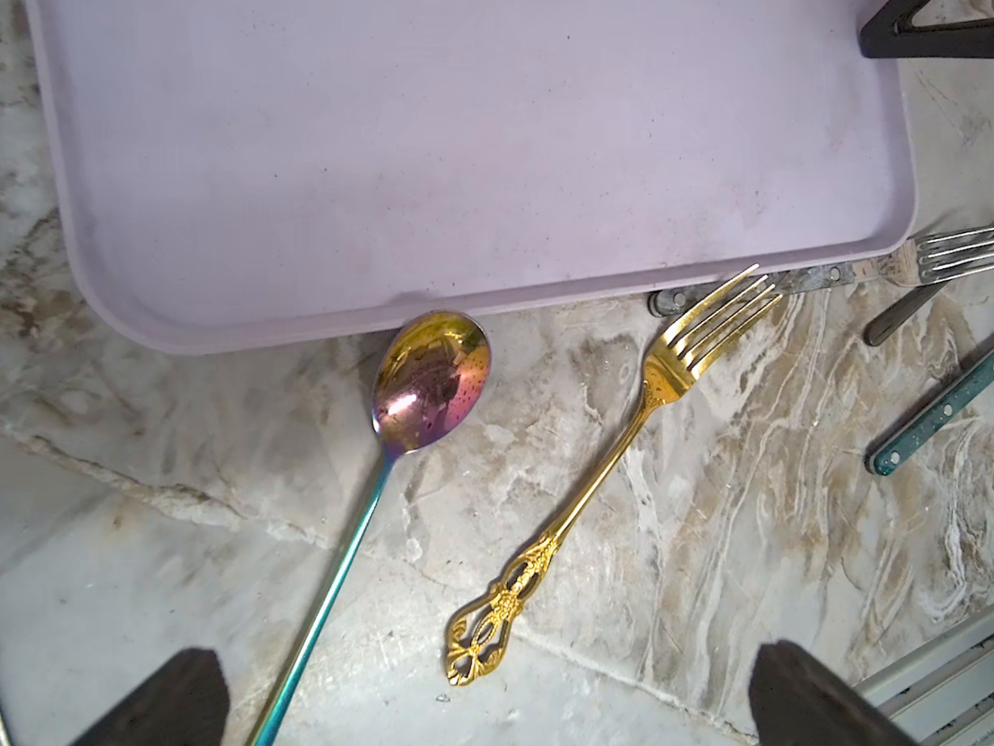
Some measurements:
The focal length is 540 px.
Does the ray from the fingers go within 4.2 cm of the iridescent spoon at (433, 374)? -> yes
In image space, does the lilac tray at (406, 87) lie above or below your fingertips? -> above
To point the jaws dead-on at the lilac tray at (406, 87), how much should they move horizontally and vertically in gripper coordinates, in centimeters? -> left by 3.3 cm / up by 8.1 cm
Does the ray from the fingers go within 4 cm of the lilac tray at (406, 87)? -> no
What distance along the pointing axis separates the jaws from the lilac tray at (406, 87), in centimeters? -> 17.0 cm
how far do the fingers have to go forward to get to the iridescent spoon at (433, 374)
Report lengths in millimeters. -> 105 mm
